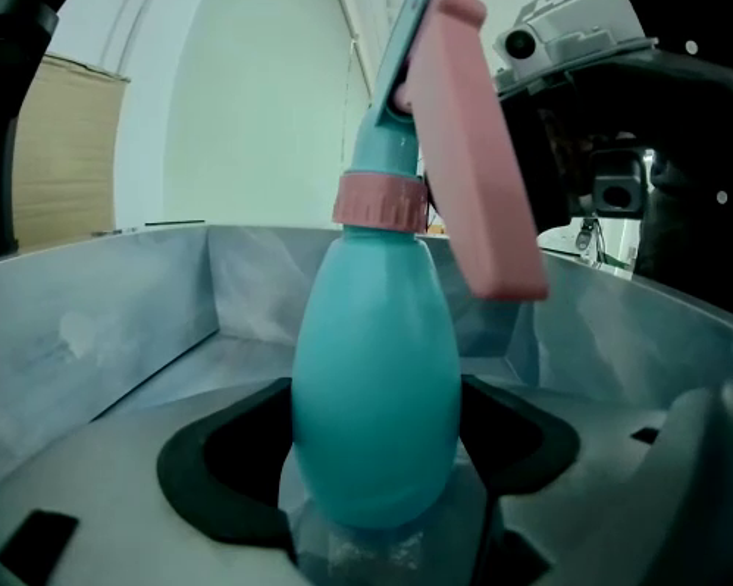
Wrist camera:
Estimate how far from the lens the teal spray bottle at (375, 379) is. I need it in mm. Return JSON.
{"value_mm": 62}

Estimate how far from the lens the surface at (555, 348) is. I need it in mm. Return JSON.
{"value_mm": 139}

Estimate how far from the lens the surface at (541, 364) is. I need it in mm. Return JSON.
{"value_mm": 157}

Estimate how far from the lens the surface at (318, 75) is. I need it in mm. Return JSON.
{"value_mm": 932}

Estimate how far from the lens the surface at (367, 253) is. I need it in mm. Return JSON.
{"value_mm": 64}

